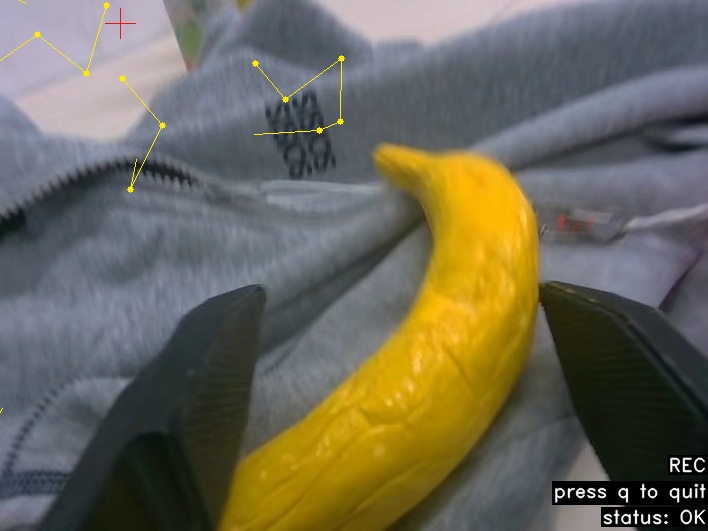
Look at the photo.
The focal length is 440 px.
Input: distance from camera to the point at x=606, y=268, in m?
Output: 0.114
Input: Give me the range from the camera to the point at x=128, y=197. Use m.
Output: 0.153
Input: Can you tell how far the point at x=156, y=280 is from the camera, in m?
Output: 0.136
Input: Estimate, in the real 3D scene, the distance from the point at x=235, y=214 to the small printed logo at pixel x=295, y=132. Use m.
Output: 0.042
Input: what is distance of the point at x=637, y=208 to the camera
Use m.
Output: 0.119
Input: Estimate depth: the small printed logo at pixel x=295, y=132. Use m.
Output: 0.170
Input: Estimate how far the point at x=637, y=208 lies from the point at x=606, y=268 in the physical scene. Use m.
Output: 0.022
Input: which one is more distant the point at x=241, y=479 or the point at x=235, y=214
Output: point at x=235, y=214
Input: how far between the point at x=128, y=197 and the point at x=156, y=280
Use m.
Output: 0.038
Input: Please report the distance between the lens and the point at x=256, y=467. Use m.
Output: 0.076
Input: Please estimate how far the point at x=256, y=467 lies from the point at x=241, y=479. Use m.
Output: 0.003
